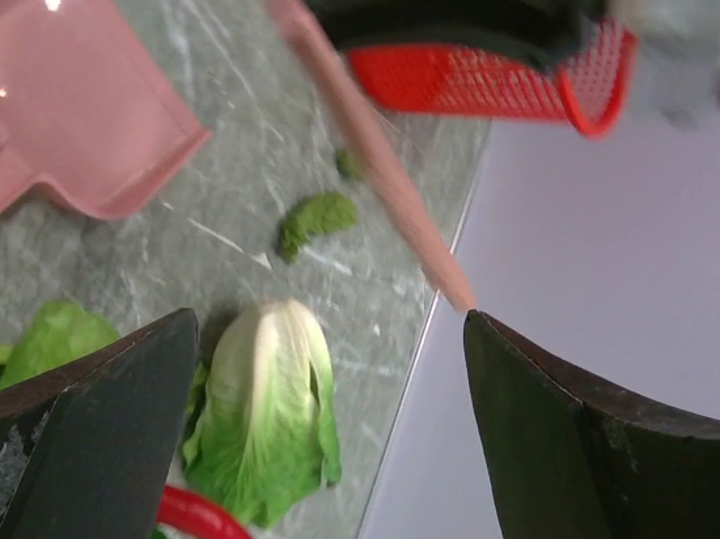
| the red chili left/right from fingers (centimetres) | left 8.3 |
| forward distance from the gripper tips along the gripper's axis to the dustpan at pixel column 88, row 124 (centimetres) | 20.4 |
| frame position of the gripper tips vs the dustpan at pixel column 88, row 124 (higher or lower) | lower |
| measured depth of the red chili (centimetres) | 28.7 |
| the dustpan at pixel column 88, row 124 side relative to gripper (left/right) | left |
